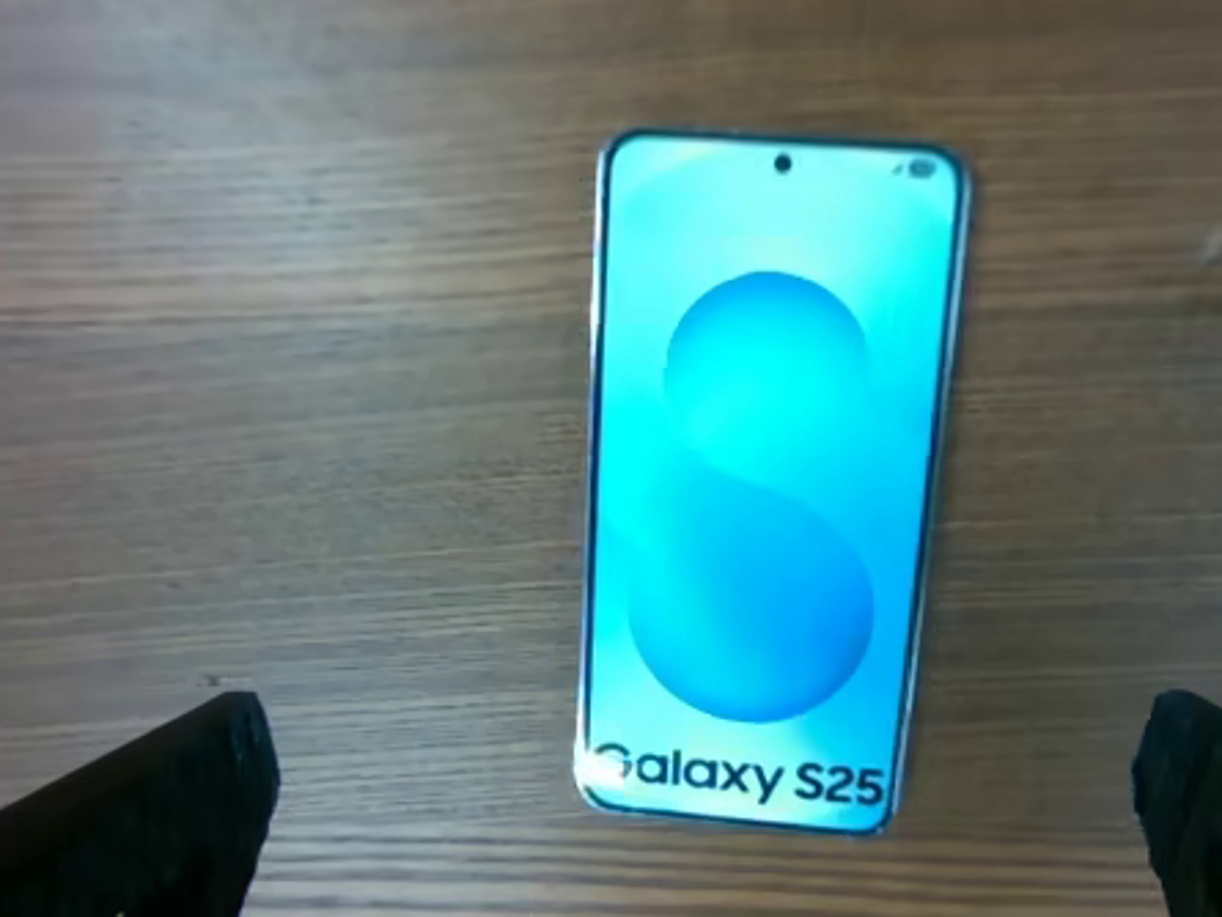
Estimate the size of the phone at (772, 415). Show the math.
Actual size ≈ 14.4 cm
Endpoints: (751, 822), (787, 140)
Size in pixels = √((787 − 751)² + (822 − 140)²) = 683 px
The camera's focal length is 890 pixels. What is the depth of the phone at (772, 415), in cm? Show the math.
Depth = focal length × actual size / size in pixels = 890 × 14.4 / 683 = 18.8 cm
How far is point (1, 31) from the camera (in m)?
0.178
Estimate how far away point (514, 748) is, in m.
0.203
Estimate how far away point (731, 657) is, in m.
0.189
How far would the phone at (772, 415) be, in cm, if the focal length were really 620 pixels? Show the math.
Depth = focal length × actual size / size in pixels = 620 × 14.4 / 683 = 13.1 cm
